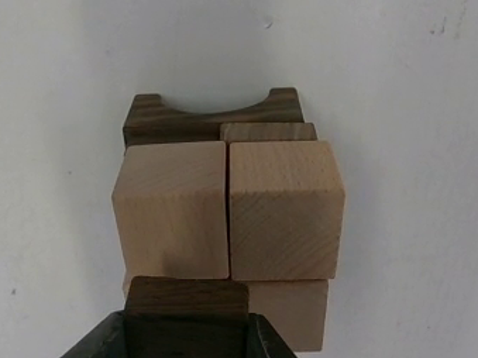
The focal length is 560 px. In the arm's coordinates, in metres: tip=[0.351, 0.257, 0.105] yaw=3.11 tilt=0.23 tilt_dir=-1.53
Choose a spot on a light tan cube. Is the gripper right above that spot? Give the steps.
Light tan cube: at (169, 200)
Going straight down, the gripper lands at: (187, 322)
Error right in the picture ≈ -0.005 m
Error up in the picture ≈ 0.027 m
Picture right, in the arm's axes = (cos(yaw), sin(yaw)) = (cos(3.11), sin(3.11)) = (-1.000, 0.032)
Picture up, in the arm's axes = (-sin(yaw), cos(yaw)) = (-0.032, -1.000)
Move = error right · picture right + error up · picture up = -0.005 · (-1.000, 0.032) + 0.027 · (-0.032, -1.000) = (0.004, -0.027) m
Target = tip + move = (0.351, 0.257) + (0.004, -0.027) = (0.355, 0.230) m
Distance to move = √(0.004² + (-0.027)²) = 0.027 m
Lined up (within 0.02 m)? 0.027 ≥ 0.02, so no
